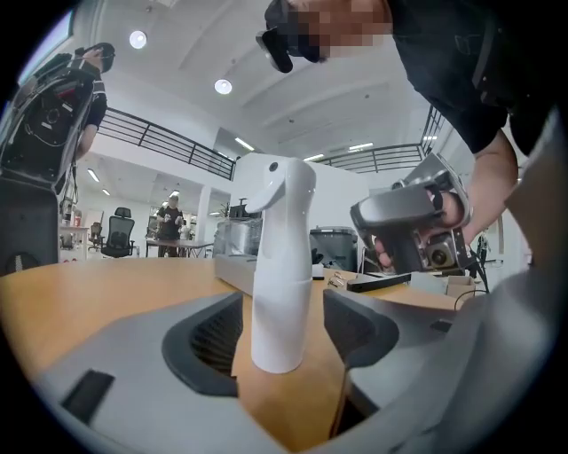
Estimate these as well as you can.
the point at column 161, row 199 further from lens than the point at column 293, row 151
Answer in JSON.

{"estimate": false}

Let me know the depth of the point at column 340, row 112. (in centimeters) Answer in JSON.

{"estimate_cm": 419}

camera to the point at column 294, row 127 distance pls
(in centimeters) Answer in JSON.

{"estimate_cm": 535}

How far from the camera would you say the point at column 249, row 285 is (centimeters)? Answer in JSON.

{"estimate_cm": 28}

Guess how far the point at column 313, row 223 is from the lens. (in centimeters) Answer in JSON.

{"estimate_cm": 261}

Could you estimate how far the point at column 335, row 238 is from the camera (centimeters)? Answer in JSON.

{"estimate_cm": 151}

